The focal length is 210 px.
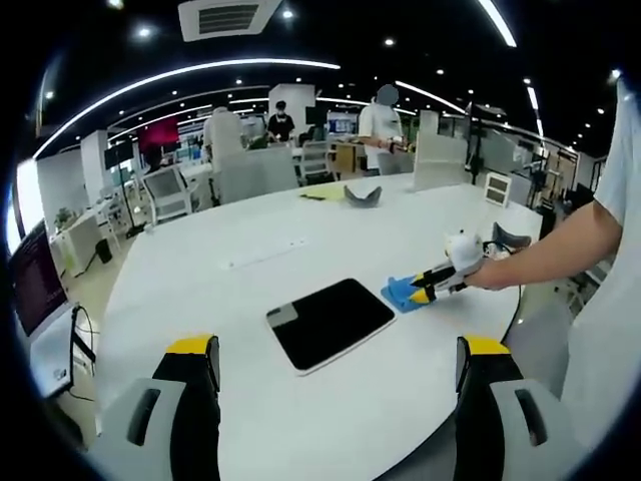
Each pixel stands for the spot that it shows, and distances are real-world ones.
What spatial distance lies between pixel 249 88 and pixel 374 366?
21.940ft

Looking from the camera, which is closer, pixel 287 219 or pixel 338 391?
pixel 338 391

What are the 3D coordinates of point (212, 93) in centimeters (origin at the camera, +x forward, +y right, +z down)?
(416.8, -346.1, -437.0)

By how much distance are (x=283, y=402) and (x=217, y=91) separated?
6.494 metres

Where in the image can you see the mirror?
(329, 323)

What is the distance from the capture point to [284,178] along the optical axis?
1.220 metres

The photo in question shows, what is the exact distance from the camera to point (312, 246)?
0.660 m

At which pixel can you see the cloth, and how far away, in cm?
[403,293], 45.2 cm

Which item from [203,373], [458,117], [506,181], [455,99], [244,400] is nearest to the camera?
[203,373]

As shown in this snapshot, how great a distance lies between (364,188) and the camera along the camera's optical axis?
47.64 inches

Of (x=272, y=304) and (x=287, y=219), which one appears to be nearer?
(x=272, y=304)

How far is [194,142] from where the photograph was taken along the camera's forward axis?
474.4 centimetres

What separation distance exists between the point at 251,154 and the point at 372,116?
102.8 centimetres

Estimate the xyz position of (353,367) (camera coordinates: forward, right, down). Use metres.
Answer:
(0.322, 0.033, 0.207)

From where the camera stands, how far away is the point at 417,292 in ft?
1.435

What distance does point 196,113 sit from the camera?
4.422 m

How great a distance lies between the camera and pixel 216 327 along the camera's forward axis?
0.378 meters

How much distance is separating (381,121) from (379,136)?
135 millimetres

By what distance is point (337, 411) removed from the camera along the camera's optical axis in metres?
0.251
